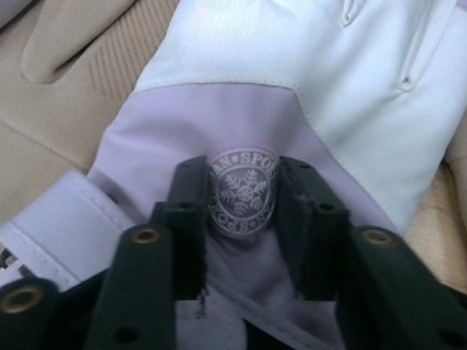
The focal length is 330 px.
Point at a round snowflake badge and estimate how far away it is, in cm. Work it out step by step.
Pixel: (242, 193)
Edge pixels: (244, 149), (244, 238)
Apparent size = 238 - 149 = 89 px
True size: about 2.6 cm
Distance from the camera = focal length * true size / apparent size = 330 * 2.6 / 89 = 9.6 cm
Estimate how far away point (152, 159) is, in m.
0.10
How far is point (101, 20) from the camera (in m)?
0.16
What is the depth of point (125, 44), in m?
0.16
